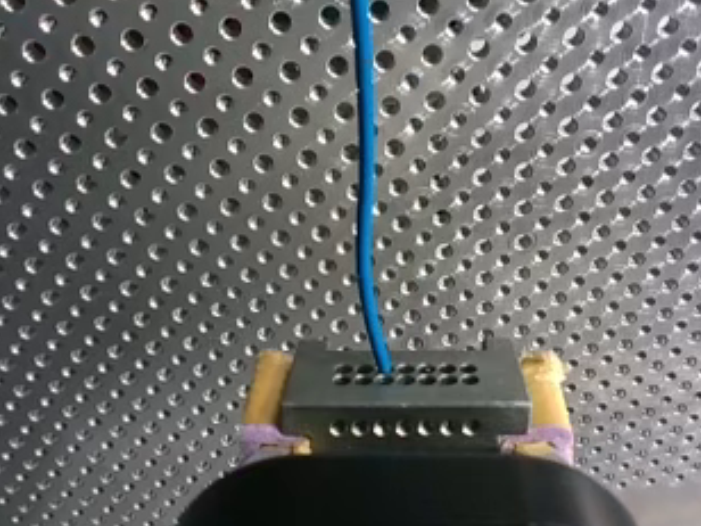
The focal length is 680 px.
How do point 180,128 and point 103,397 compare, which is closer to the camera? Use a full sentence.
Checking point 180,128 against point 103,397, the one with less depth is point 180,128.
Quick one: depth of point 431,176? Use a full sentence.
Relative to the camera, point 431,176 sits at a depth of 32.1 cm.
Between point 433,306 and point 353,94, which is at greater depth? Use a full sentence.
Seen from the camera, of point 433,306 and point 353,94 the further one is point 433,306.
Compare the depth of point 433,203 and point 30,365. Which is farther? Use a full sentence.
Of point 433,203 and point 30,365, the one with the larger depth is point 30,365.
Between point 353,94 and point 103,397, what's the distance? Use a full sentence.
distance from point 353,94 to point 103,397 is roughly 22.8 cm
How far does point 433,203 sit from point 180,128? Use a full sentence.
Point 180,128 and point 433,203 sit about 12.0 cm from each other.
